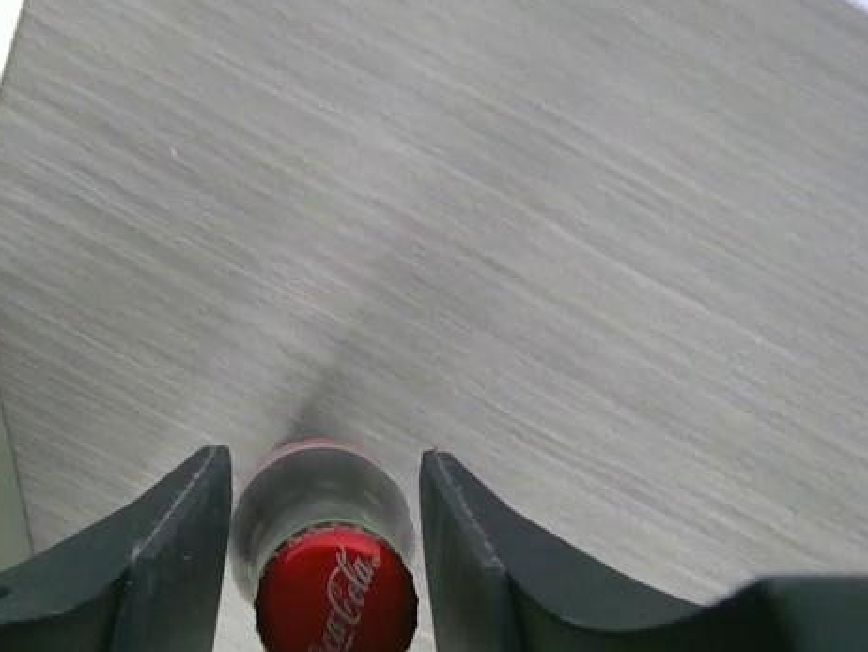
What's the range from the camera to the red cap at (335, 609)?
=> approximately 13.0 cm
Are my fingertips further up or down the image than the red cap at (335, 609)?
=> up
